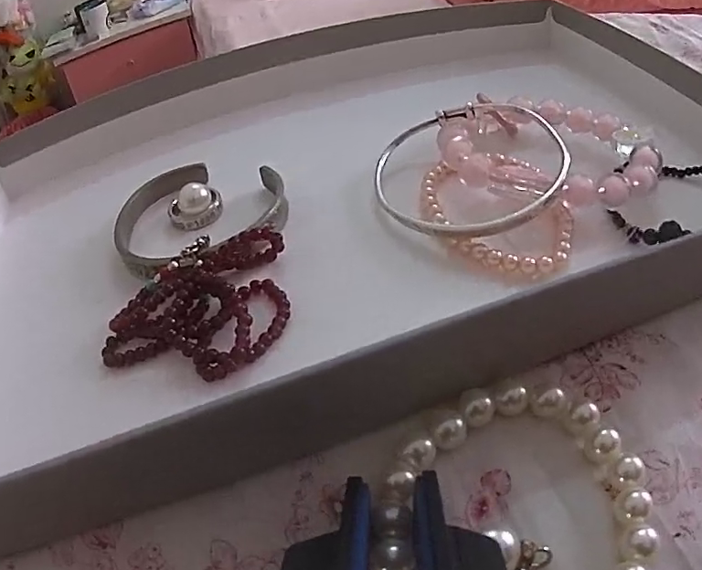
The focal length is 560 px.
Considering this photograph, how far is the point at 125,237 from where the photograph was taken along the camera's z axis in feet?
0.67

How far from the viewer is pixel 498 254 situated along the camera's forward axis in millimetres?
170

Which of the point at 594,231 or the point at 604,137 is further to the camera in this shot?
the point at 604,137

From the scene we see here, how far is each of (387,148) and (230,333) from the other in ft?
0.32

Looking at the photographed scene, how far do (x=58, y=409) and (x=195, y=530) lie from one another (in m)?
0.07

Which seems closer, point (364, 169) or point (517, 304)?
point (517, 304)

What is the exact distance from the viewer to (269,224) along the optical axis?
19.5cm

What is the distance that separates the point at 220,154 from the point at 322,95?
0.209ft

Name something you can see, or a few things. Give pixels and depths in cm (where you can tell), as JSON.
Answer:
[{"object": "pearl ring", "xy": [195, 206]}, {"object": "black bead bracelet", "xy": [695, 202]}, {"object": "silver cuff", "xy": [132, 214], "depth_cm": 21.2}, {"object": "silver bangle", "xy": [396, 194]}, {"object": "grey tray", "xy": [249, 429], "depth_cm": 11.6}, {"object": "white pearl necklace", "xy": [614, 483]}]

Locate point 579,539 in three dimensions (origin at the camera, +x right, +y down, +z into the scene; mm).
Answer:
(51, 56, 109)

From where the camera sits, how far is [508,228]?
17.3 centimetres

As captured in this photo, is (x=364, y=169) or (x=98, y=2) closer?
(x=364, y=169)

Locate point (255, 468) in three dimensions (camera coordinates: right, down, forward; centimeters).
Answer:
(-2.3, 4.3, 12.8)

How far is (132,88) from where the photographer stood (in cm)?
25.6

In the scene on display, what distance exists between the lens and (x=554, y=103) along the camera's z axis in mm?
221

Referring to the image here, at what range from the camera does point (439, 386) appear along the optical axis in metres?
0.13

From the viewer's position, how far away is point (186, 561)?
11.8 centimetres

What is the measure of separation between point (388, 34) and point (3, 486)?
0.27 metres
